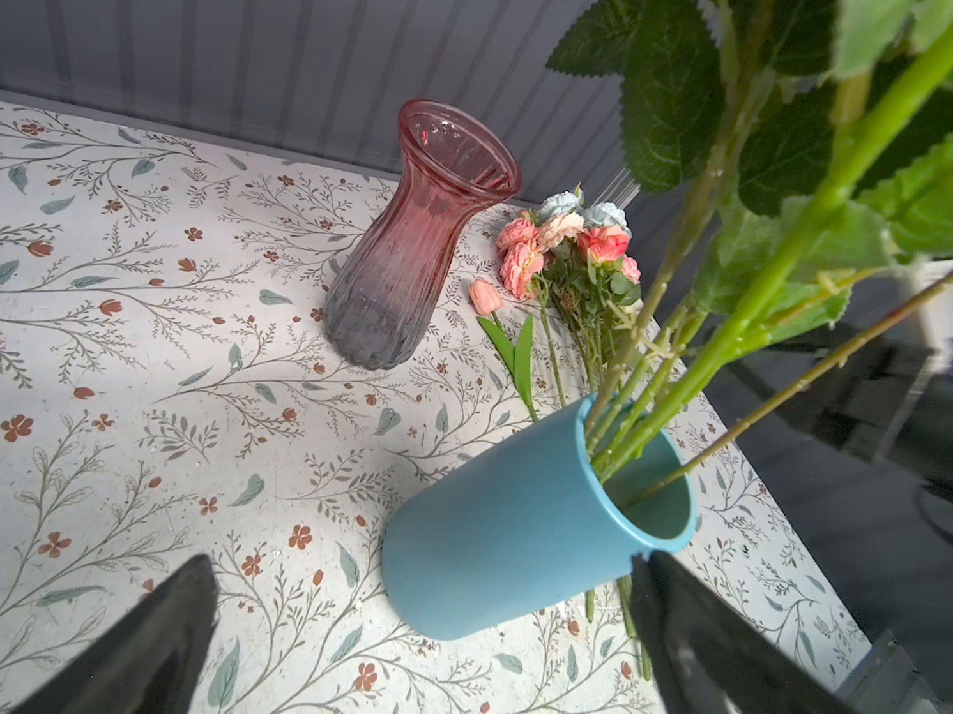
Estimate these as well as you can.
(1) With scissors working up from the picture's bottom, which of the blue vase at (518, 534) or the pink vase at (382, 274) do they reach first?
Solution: the blue vase
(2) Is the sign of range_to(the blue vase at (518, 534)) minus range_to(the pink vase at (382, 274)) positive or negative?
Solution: negative
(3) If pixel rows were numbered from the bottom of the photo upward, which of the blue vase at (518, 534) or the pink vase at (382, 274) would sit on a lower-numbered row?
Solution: the blue vase
